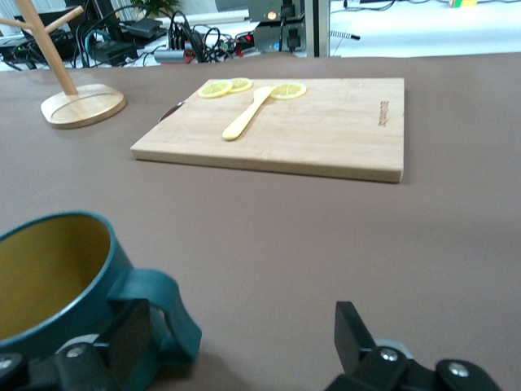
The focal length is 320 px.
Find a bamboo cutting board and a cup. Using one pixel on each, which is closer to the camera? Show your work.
Bamboo cutting board: pixel (340, 130), depth ≈ 37.5 cm
Cup: pixel (67, 272), depth ≈ 20.1 cm
Compare the depths: 20.1 < 37.5
Closer to the camera: cup
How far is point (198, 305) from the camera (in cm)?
23.6
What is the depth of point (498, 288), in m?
0.22
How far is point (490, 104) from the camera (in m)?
0.41
